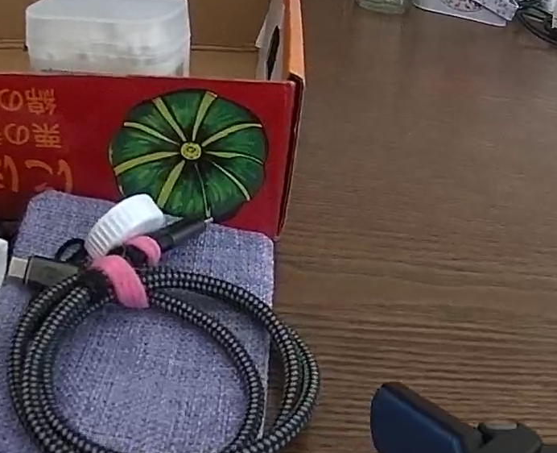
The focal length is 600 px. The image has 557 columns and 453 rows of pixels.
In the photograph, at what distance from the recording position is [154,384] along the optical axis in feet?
0.579

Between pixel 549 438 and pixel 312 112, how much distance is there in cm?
23.6

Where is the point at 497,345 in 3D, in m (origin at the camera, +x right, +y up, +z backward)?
(0.083, -0.043, -0.211)

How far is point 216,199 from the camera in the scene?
0.230m

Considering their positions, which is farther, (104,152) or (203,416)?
(104,152)

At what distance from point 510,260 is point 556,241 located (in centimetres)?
3.8

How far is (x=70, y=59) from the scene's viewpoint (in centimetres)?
22.2

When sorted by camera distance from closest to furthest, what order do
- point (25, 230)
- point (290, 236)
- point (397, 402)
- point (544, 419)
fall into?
point (397, 402), point (544, 419), point (25, 230), point (290, 236)

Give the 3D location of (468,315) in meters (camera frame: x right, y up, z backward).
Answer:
(0.074, -0.033, -0.222)

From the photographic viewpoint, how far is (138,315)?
200 mm

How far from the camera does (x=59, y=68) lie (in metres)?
0.224

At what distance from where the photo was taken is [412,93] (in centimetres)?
39.7

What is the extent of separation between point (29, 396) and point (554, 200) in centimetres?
27.4

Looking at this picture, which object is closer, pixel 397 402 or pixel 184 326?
pixel 397 402

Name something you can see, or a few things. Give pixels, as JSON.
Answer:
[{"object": "coiled cable", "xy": [162, 371]}]

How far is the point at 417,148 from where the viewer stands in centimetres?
32.9

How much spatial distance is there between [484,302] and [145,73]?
0.160 m

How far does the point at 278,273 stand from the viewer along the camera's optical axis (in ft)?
0.759
